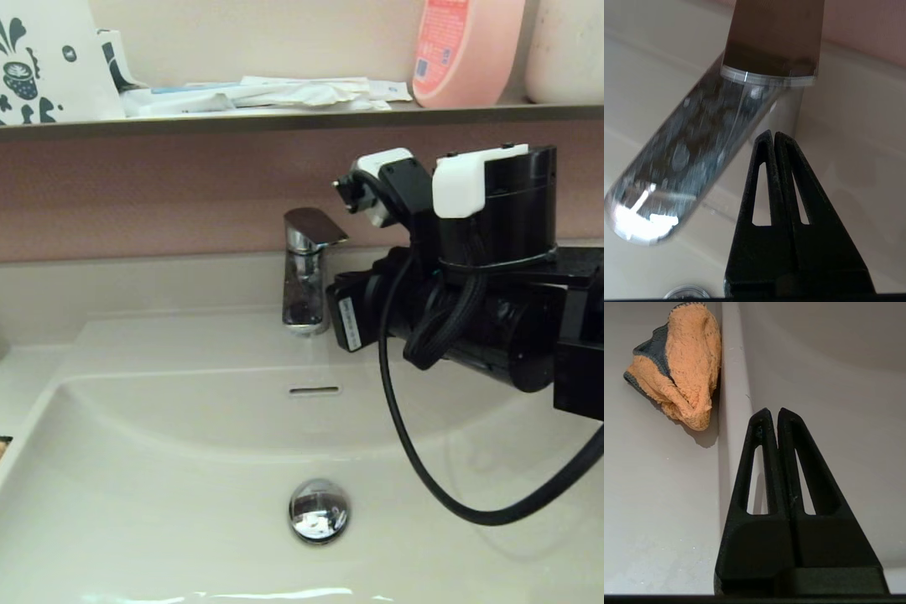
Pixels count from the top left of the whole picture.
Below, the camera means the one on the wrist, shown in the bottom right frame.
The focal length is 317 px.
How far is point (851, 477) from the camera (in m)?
0.280
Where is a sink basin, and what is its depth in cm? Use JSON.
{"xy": [873, 376], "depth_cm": 39.4}
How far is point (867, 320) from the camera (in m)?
0.379
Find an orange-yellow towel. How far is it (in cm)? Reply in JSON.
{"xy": [681, 366], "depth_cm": 22.0}
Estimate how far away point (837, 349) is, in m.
0.397
